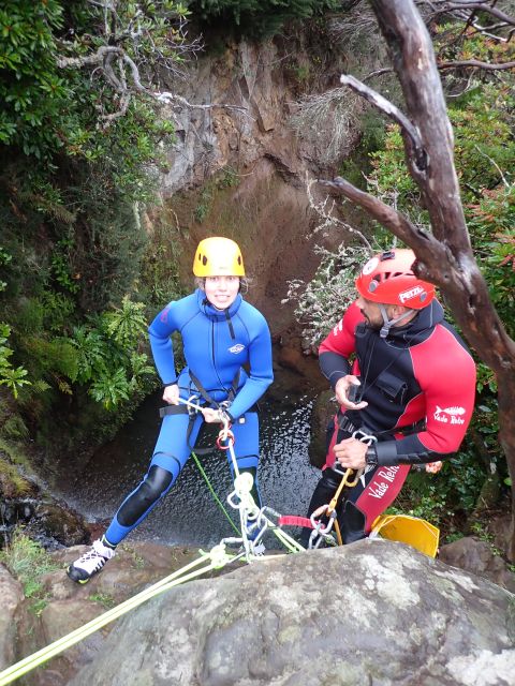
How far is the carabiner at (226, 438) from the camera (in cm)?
301.2
